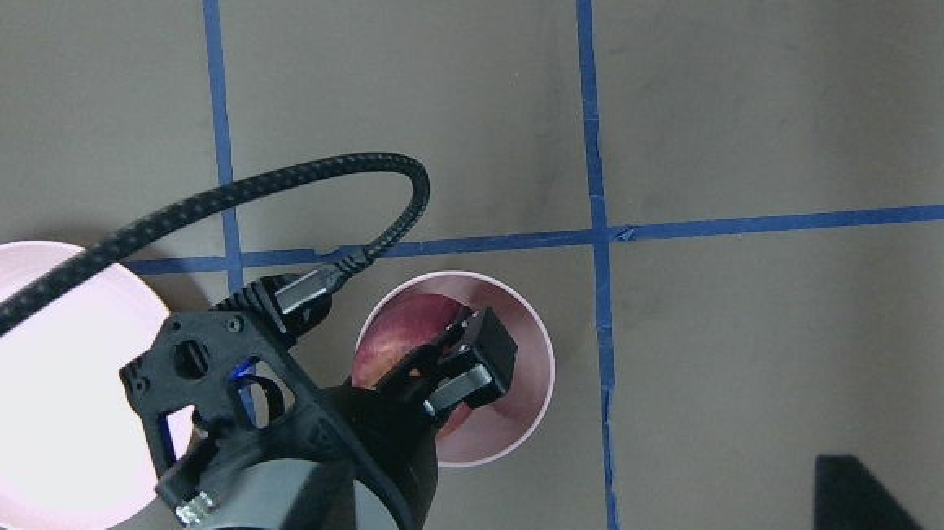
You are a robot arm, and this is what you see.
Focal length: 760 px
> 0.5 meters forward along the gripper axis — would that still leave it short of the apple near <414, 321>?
Nope
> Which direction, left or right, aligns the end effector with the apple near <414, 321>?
Left
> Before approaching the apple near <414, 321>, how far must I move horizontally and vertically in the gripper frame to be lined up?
Left by 0.080 meters; down by 0.041 meters
